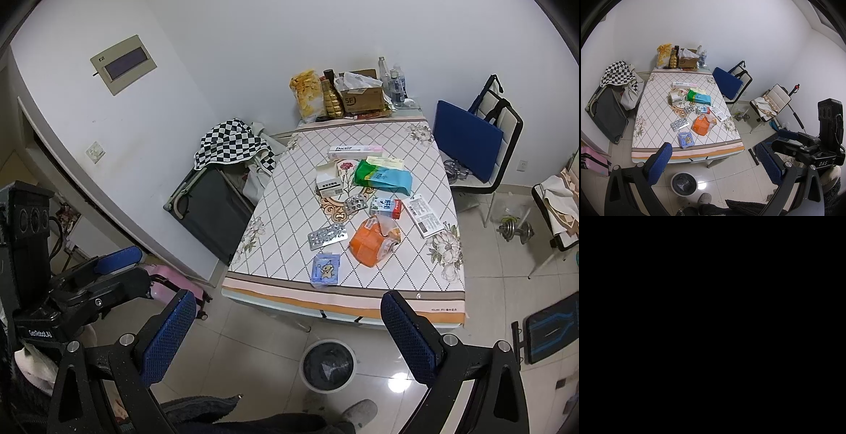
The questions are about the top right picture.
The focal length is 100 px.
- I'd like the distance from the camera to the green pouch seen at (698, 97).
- 737 millimetres.
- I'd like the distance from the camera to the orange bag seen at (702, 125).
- 578 millimetres.
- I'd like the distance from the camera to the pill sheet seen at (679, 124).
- 588 millimetres.
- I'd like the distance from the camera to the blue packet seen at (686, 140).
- 508 millimetres.
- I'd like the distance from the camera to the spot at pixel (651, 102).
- 626 millimetres.
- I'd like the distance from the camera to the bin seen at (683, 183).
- 864 millimetres.
